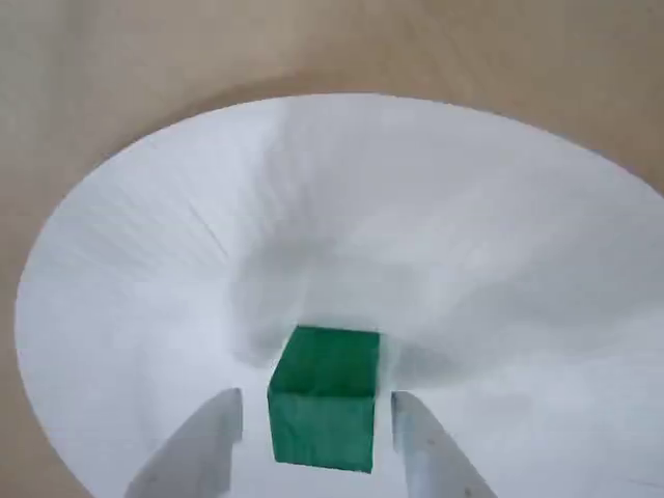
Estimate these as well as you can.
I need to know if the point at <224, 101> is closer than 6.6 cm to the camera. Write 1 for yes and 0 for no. 0
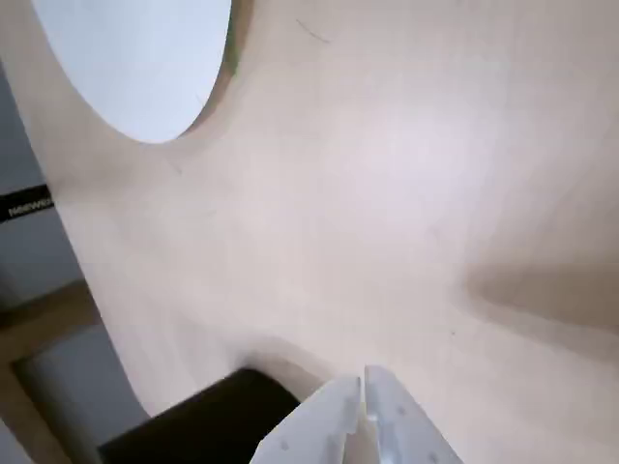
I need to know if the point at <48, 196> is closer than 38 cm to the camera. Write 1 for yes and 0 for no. 1
